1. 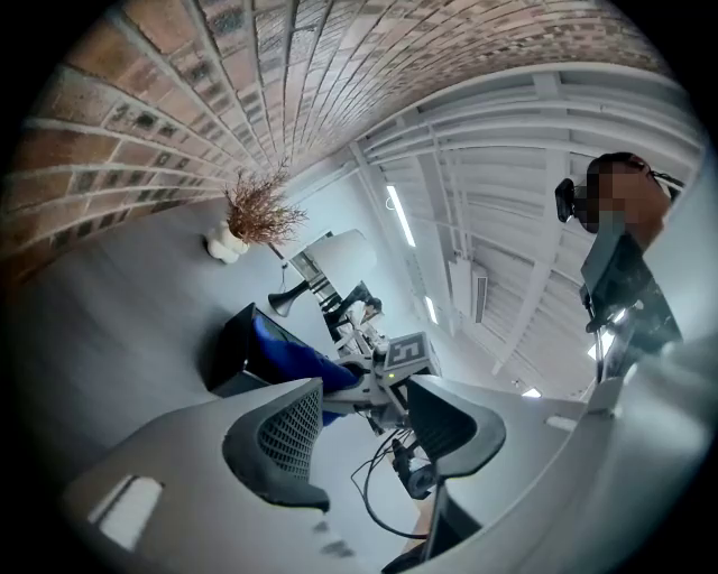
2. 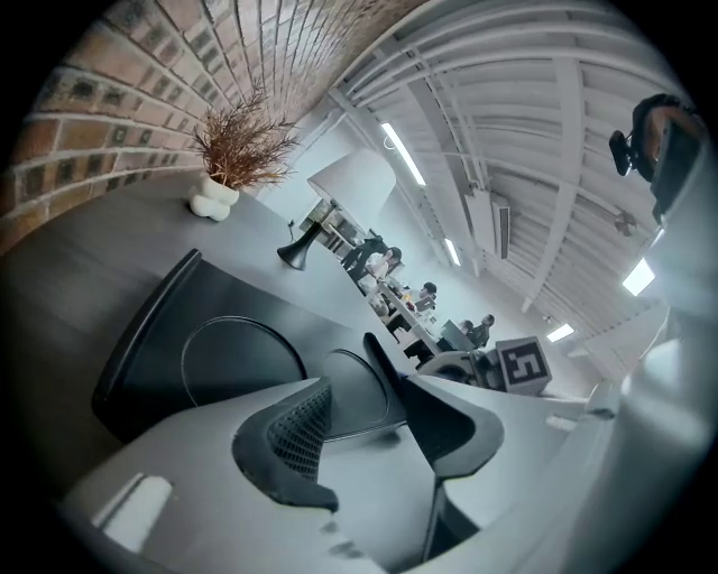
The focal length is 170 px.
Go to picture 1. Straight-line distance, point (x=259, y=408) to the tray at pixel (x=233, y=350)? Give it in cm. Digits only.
20.5
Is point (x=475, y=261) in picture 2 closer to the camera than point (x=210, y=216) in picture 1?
No
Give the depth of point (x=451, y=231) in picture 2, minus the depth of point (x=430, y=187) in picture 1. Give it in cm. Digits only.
151.3
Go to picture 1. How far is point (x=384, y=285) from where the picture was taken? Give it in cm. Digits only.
464.2
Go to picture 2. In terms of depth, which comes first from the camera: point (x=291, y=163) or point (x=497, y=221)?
point (x=497, y=221)
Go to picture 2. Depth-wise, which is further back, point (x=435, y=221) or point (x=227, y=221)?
point (x=435, y=221)
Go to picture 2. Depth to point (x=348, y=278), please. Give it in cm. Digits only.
81.7
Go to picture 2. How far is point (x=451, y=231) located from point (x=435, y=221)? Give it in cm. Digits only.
53.0
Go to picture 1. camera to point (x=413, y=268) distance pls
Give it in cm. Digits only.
424.2
